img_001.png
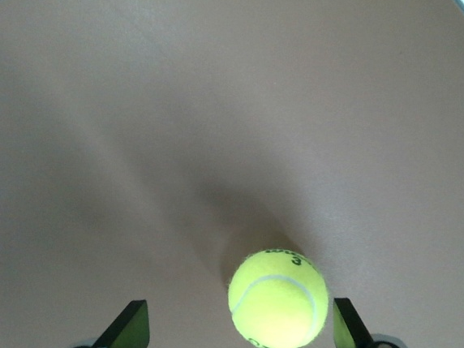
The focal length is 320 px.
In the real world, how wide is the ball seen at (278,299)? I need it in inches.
2.5
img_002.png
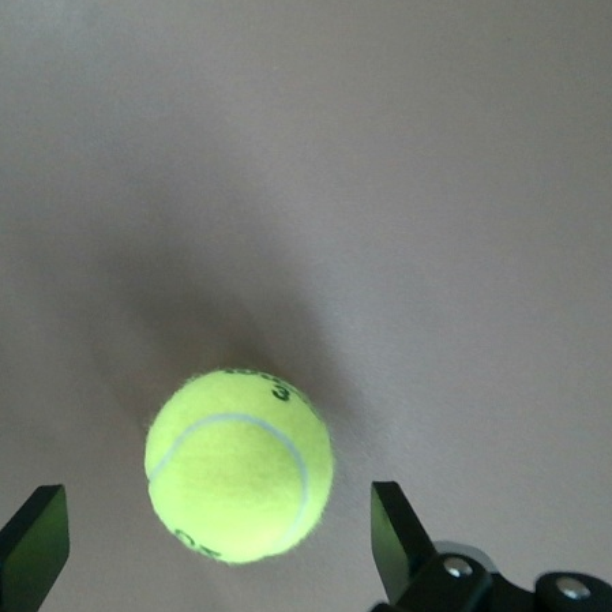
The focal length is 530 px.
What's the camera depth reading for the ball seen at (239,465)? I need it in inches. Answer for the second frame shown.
6.2
